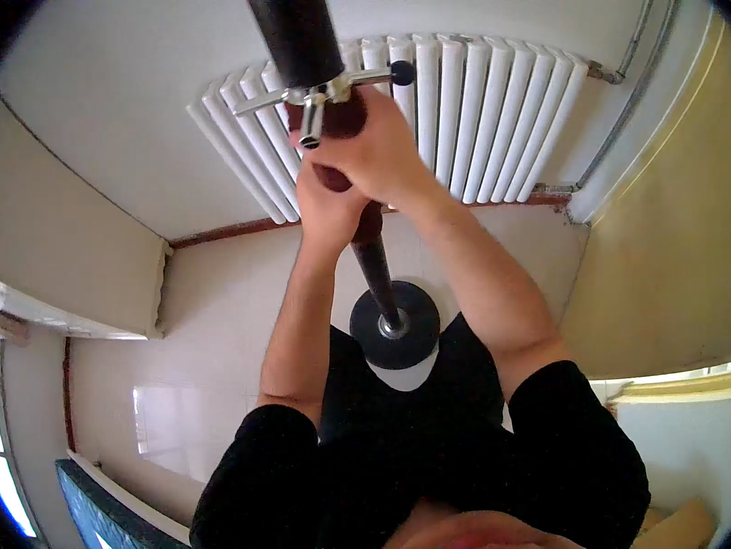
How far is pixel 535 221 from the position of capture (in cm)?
110.8

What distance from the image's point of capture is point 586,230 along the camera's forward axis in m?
1.038

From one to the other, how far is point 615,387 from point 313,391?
1.280 m

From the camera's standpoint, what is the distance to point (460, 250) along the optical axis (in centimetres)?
25.4

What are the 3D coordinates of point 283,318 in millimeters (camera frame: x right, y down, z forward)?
(-104, 55, 345)

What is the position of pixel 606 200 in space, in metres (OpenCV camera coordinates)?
(1.014, -0.321, 0.843)

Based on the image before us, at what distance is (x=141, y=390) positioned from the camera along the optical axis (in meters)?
1.999

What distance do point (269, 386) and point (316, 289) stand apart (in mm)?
161

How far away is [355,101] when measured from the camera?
199mm

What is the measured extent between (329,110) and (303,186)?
95 mm

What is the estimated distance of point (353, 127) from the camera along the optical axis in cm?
20.4

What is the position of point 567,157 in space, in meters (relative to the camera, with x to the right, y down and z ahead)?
(0.842, -0.501, 0.895)

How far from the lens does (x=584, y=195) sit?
935 millimetres

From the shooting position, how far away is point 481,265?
0.847ft

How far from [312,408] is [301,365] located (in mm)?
73

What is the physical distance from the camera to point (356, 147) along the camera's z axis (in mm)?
209

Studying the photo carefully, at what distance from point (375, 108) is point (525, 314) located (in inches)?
10.10
